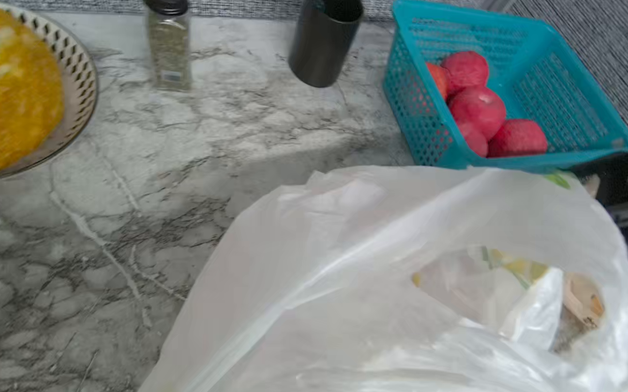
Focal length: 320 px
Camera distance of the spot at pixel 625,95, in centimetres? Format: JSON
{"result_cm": 57.7}
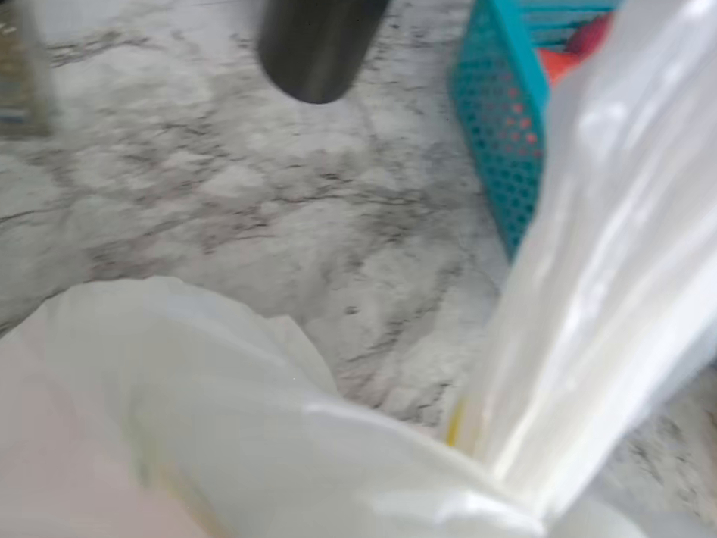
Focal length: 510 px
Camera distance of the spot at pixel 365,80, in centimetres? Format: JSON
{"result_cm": 39.3}
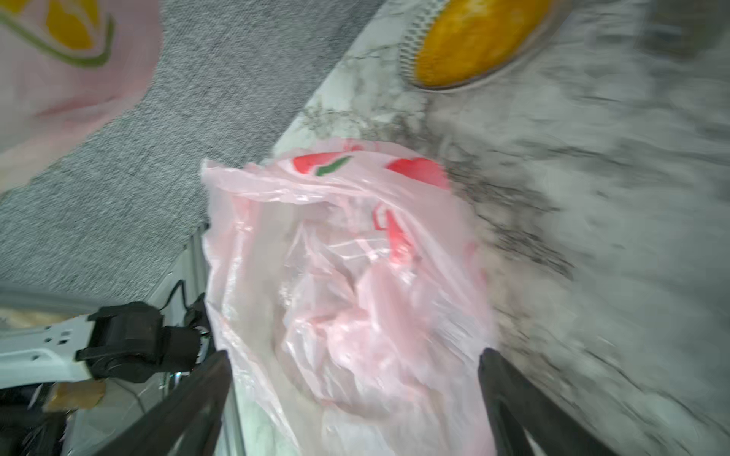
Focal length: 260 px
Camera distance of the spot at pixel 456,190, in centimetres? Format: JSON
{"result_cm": 29.4}
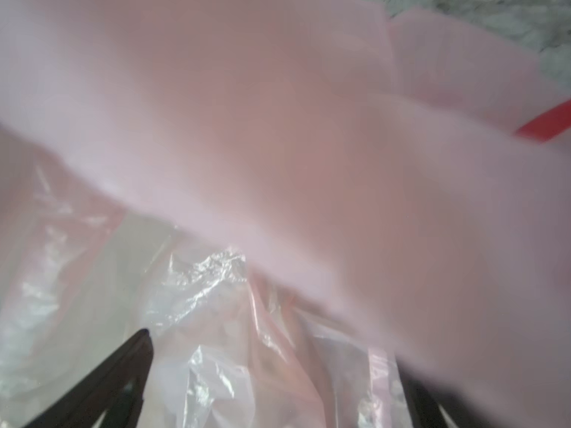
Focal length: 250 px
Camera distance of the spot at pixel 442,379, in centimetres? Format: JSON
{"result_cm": 7.5}
